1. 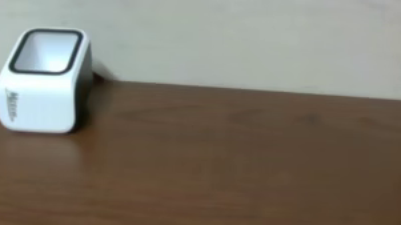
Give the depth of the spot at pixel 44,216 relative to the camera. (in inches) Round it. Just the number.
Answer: 14
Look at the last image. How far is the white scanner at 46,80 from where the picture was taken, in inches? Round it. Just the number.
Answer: 18
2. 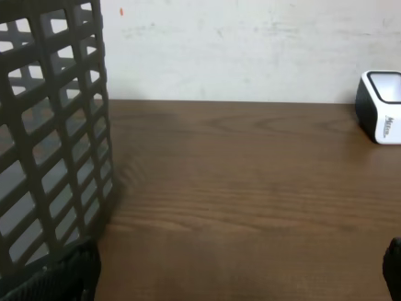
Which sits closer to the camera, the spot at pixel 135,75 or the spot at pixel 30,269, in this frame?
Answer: spot at pixel 30,269
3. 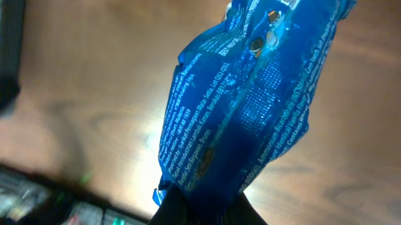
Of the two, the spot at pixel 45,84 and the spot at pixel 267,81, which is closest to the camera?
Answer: spot at pixel 267,81
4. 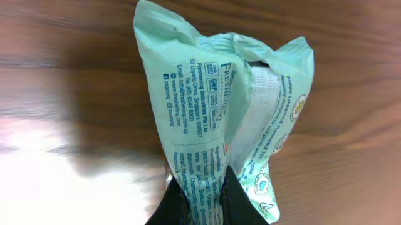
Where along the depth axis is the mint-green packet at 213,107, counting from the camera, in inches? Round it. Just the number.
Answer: 3
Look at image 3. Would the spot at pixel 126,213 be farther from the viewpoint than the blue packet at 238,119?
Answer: Yes
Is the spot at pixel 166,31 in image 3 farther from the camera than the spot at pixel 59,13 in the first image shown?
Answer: No
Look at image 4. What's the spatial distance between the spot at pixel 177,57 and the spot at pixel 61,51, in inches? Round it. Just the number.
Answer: 2
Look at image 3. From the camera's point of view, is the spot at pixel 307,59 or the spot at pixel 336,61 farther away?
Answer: spot at pixel 336,61
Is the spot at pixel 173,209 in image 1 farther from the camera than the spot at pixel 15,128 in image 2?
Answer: Yes
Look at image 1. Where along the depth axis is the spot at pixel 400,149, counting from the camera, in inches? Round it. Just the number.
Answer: 19
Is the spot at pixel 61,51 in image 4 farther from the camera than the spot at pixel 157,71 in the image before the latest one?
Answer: No
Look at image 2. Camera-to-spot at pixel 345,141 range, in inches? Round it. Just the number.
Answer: 18
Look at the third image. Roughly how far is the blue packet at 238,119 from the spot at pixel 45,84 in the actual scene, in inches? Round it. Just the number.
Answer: 19
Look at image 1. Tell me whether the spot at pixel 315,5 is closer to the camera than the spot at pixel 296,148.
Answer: No
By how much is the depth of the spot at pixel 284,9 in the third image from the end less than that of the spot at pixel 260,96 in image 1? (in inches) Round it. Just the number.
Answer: 3
